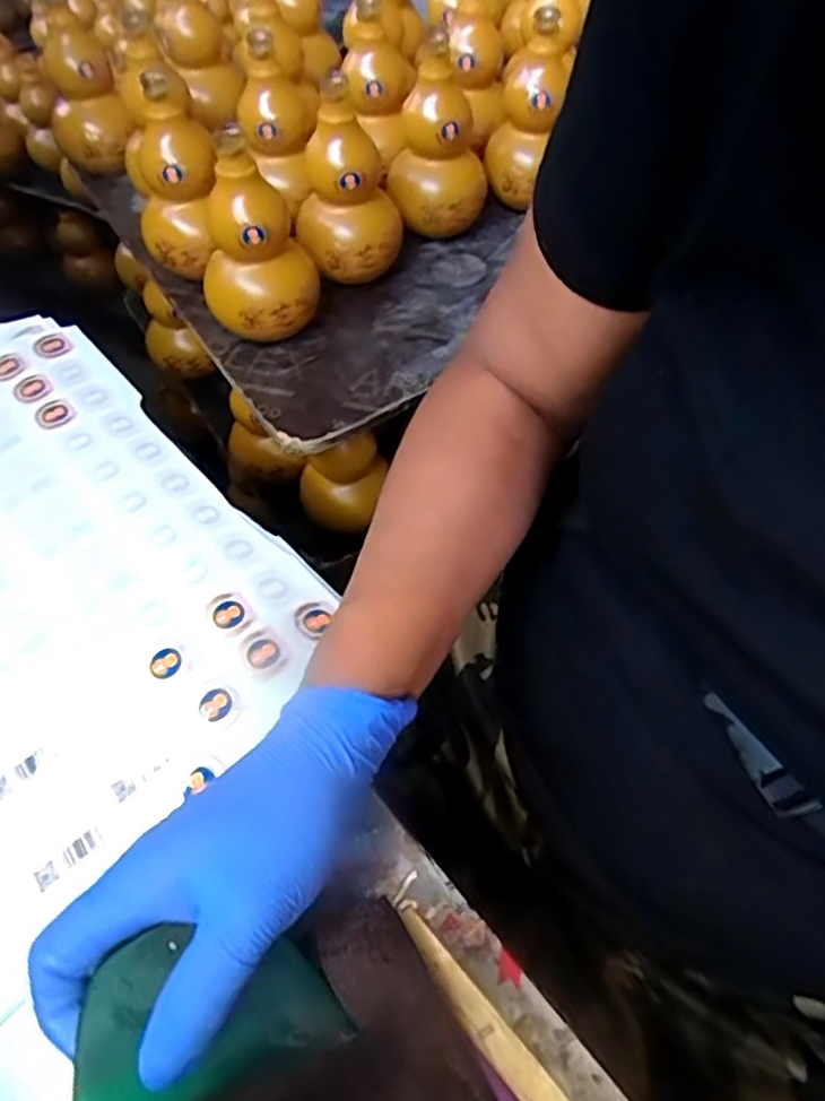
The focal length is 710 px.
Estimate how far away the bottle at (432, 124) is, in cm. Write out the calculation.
Opposite edges: (426, 42), (467, 229)
Physical size: about 19.2 cm
Apparent size = sqrt((467 - 426)^2 + (229 - 42)^2) = 191 px
Distance from the camera = focal length * physical size / apparent size = 710 * 19.2 / 191 = 71.4 cm
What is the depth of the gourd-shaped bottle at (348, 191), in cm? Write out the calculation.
Opposite edges: (322, 84), (386, 271)
Physical size: about 18.7 cm
Apparent size = sqrt((386 - 322)^2 + (271 - 84)^2) = 198 px
Distance from the camera = focal length * physical size / apparent size = 710 * 18.7 / 198 = 67.1 cm
